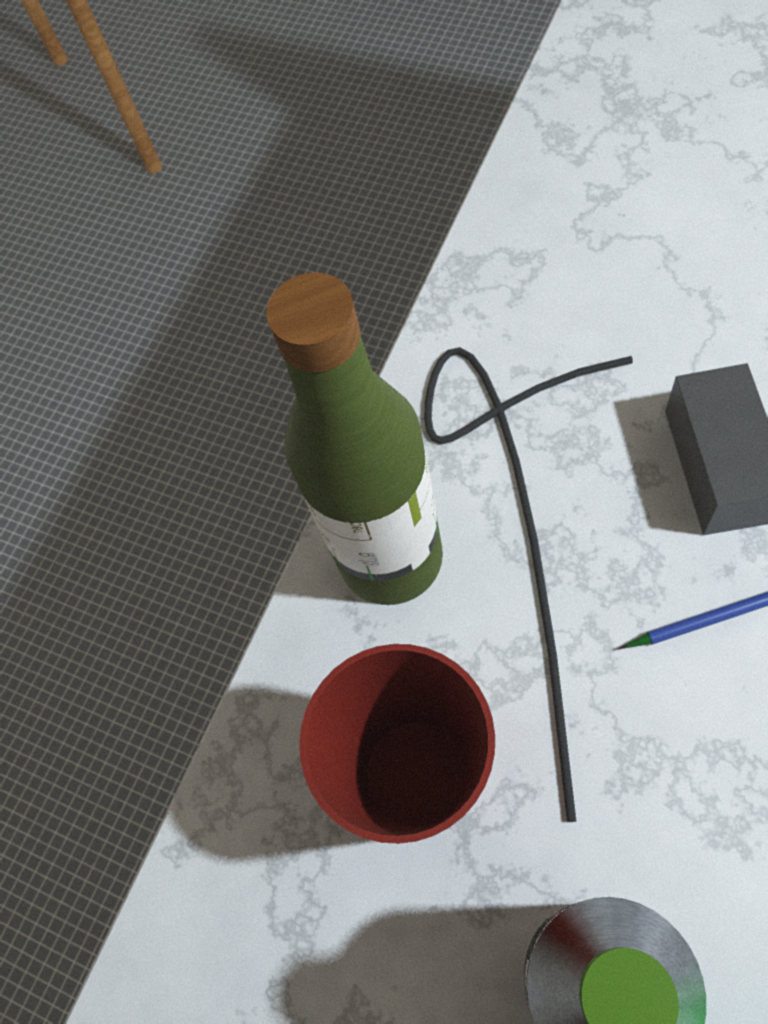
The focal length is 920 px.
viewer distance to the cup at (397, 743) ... 47.7 centimetres
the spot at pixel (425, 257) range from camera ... 151.3 centimetres
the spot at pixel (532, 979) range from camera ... 33.6 centimetres
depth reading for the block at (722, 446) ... 48.4 centimetres
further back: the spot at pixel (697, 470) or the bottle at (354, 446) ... the spot at pixel (697, 470)
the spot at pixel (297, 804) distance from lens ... 47.5 centimetres
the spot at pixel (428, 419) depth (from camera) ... 55.3 centimetres
